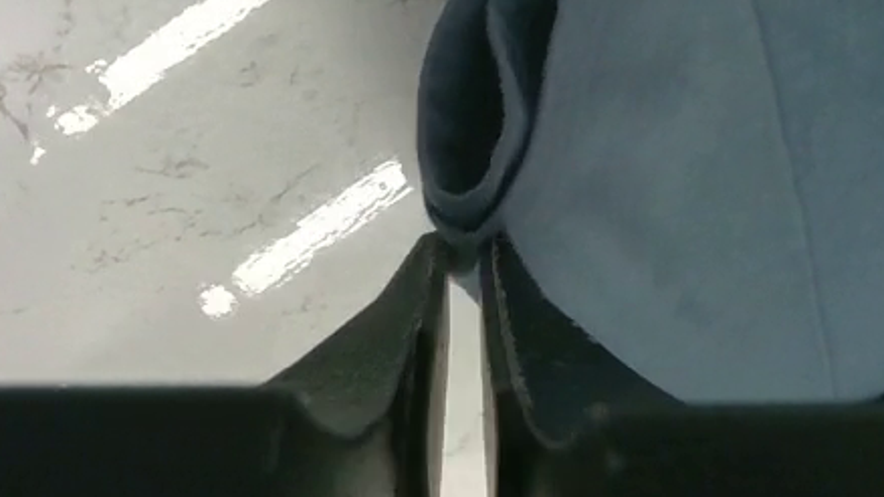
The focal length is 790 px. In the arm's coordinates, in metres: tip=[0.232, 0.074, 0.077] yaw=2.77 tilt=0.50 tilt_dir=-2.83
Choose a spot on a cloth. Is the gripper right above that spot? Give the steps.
Cloth: at (765, 65)
Going straight down, the gripper lands at: (357, 80)
Offset right in the image ~ 0.133 m
Offset up in the image ~ -0.021 m
Image right, in the arm's axes = (cos(yaw), sin(yaw)) = (cos(2.77), sin(2.77)) = (-0.932, 0.363)
Image up, in the arm's axes = (-sin(yaw), cos(yaw)) = (-0.363, -0.932)
Move = offset right * image right + offset up * image up = 0.133 * (-0.932, 0.363) + (-0.021) * (-0.363, -0.932) = (-0.116, 0.068) m
Target = tip + move = (0.232, 0.074) + (-0.116, 0.068) = (0.116, 0.142) m
Length of the move = sqrt((-0.116)**2 + 0.068**2) = 0.134 m
Lined up (within 0.02 m)? 0.134 >= 0.02, so no
